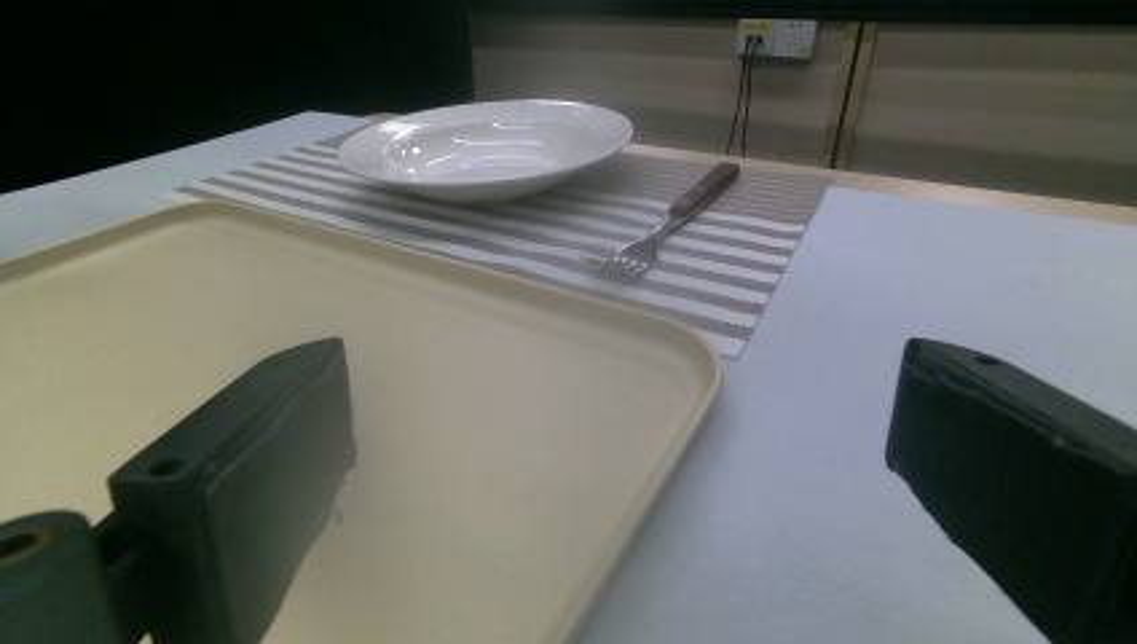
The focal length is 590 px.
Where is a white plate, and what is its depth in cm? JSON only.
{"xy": [470, 154], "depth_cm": 47.5}
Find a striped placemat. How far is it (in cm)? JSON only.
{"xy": [526, 237], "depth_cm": 35.1}
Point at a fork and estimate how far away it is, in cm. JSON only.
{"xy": [634, 261], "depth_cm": 32.0}
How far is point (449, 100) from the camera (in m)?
1.343
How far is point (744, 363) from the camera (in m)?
0.241
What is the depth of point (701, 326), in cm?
26.5
